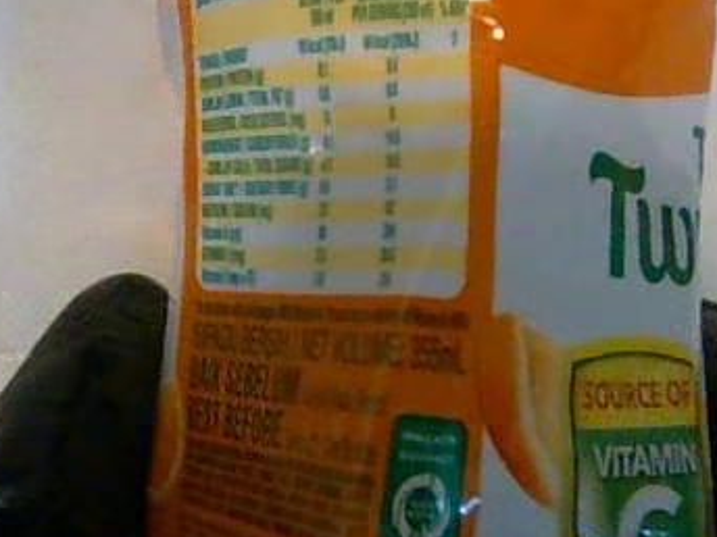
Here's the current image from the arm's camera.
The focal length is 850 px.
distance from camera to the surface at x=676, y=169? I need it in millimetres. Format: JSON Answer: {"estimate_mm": 70}
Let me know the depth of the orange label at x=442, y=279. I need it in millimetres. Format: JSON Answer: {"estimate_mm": 63}
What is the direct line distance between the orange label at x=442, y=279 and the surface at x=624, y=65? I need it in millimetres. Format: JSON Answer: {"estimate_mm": 23}
